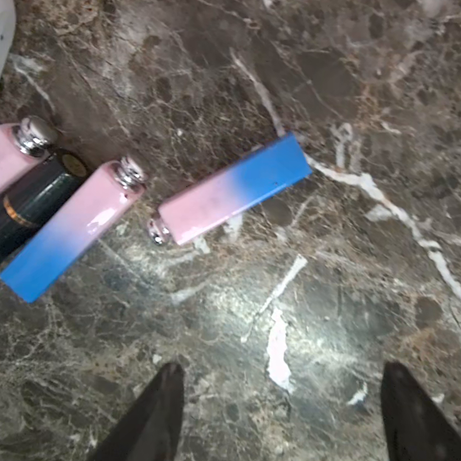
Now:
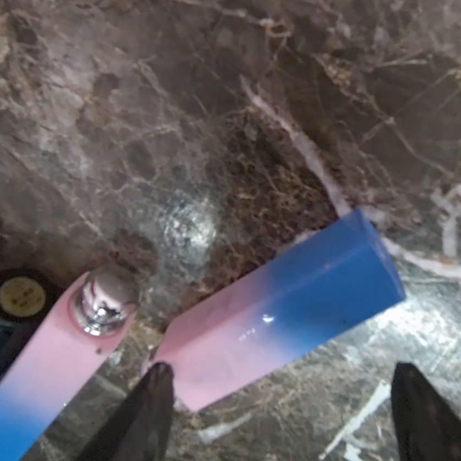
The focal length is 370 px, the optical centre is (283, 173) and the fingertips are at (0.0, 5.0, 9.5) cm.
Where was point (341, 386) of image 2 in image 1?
[272, 258]
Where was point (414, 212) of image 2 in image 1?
[321, 138]
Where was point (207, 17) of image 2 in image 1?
[215, 13]
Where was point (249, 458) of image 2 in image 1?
[204, 318]
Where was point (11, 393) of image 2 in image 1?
[56, 228]
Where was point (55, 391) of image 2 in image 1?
[88, 227]
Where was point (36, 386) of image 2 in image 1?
[76, 222]
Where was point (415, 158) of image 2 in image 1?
[322, 105]
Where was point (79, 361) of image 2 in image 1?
[112, 202]
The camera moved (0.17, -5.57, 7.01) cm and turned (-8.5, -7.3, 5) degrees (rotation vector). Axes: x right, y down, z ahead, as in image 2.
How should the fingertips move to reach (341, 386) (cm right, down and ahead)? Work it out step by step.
Match in image 1: (272, 258)
Lens distortion: small
Without the rotation = (272, 258) rotated by (8.5, 7.3, -5) degrees = (324, 201)
Shift in y = 201 − 386 = -185 px
Pixels from centre = 201 − 173 = 28 px
Depth = (focal length × move down − pixels from centre × move ahead) ÷ shift = (370 × (-5.57) − 28 × 7.01) ÷ (-185) = (-2060.9 − 196.28) ÷ (-185) = -2257.18 ÷ (-185) = 12.2 cm
Right of the camera ≈ 1.9 cm
Down from the camera ≈ 6.6 cm
From the fingertips = (right, down, depth) − fingertips = (1.9, 6.6, 12.2) − (0.0, 5.0, 9.5) = (1.9, 1.6, 2.7) cm
Would closing now pinch that exact spot? no
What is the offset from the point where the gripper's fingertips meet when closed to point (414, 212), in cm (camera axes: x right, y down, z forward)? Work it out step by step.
Match in image 1: (321, 138)
Lens distortion: small
Without the rotation = (321, 138) rotated by (8.5, 7.3, -5) degrees = (365, 75)
Shift in y = 75 − 212 = -137 px
Pixels from centre = 75 − 173 = -98 px
Depth = (focal length × move down − pixels from centre × move ahead) ÷ shift = (370 × (-5.57) − (-98) × 7.01) ÷ (-137) = (-2060.9 − (-686.98)) ÷ (-137) = -1373.92 ÷ (-137) = 10.0 cm
Right of the camera = (x − centre x) × depth ÷ focal length = (414 − 283) × 10.0 ÷ 370 = 3.5 cm
Down from the camera = (y − centre y) × depth ÷ focal length = (212 − 173) × 10.0 ÷ 370 = 1.1 cm
From the fingertips = (right, down, depth) − fingertips = (3.5, 1.1, 10.0) − (0.0, 5.0, 9.5) = (3.5, -3.9, 0.5) cm
Would closing now pinch that exact spot? no
